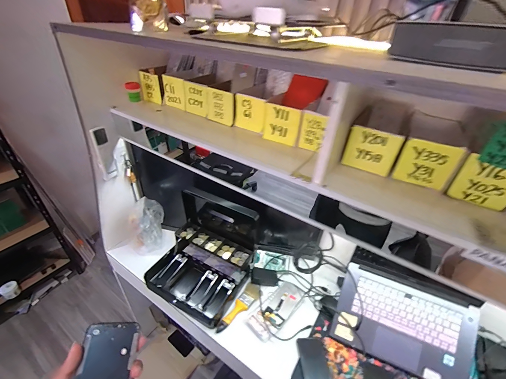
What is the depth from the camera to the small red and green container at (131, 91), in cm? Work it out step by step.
Edge pixels: (133, 81), (133, 102)
Physical size across the line of sight: about 6.8 cm
Size in pixels = 102 - 81 = 21 px
Focal length: about 240 px
Distance from the camera = focal length * physical size / size in pixels = 240 * 6.8 / 21 = 77.7 cm
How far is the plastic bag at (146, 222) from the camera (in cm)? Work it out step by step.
Edge pixels: (145, 196), (142, 254)
Physical size across the line of sight: about 22.7 cm
Size in pixels = sqrt((145 - 142)^2 + (254 - 196)^2) = 58 px
Distance from the camera = focal length * physical size / size in pixels = 240 * 22.7 / 58 = 93.9 cm
